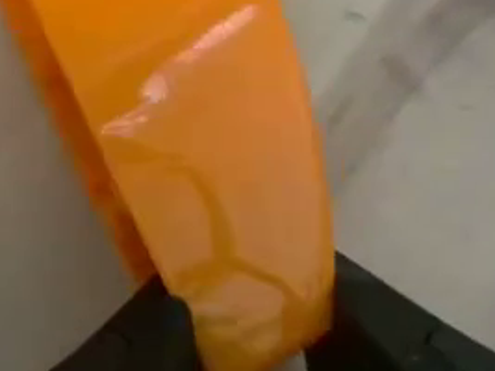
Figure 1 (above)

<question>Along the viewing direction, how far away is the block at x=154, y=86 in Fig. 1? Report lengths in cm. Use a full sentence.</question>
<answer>From the lens, the block at x=154, y=86 in Fig. 1 is about 7.7 centimetres away.</answer>
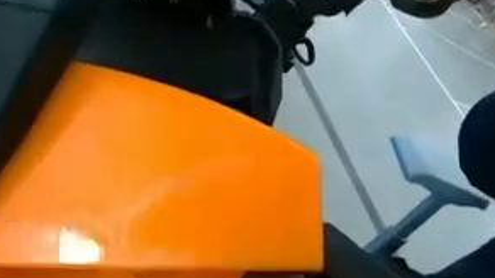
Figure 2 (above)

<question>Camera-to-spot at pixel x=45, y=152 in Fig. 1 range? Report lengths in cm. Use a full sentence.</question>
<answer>The picture puts the spot at pixel x=45, y=152 in Fig. 1 at a depth of 11.0 centimetres.</answer>
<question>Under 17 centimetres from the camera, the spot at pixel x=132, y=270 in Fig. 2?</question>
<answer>Yes.</answer>
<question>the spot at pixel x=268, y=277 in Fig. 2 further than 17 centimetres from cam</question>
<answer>No.</answer>
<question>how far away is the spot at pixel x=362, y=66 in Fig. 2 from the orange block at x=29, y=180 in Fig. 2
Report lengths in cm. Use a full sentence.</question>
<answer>The straight-line distance between the orange block at x=29, y=180 in Fig. 2 and the spot at pixel x=362, y=66 in Fig. 2 is 335.8 centimetres.</answer>
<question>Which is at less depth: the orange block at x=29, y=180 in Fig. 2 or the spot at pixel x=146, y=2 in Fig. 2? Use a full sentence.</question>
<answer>Comparing the orange block at x=29, y=180 in Fig. 2 and the spot at pixel x=146, y=2 in Fig. 2, the smaller distance from the camera belongs to the orange block at x=29, y=180 in Fig. 2.</answer>
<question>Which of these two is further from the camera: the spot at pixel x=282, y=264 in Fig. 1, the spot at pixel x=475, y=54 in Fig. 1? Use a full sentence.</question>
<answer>Given the spot at pixel x=282, y=264 in Fig. 1 and the spot at pixel x=475, y=54 in Fig. 1, the farther one from the lens is the spot at pixel x=475, y=54 in Fig. 1.</answer>
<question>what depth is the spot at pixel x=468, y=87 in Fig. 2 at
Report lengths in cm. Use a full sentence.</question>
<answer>Along the camera's viewing axis, the spot at pixel x=468, y=87 in Fig. 2 is 436.4 centimetres out.</answer>
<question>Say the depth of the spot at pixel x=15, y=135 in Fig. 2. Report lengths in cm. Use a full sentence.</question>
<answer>The estimated depth of the spot at pixel x=15, y=135 in Fig. 2 from the camera is 8.4 centimetres.</answer>
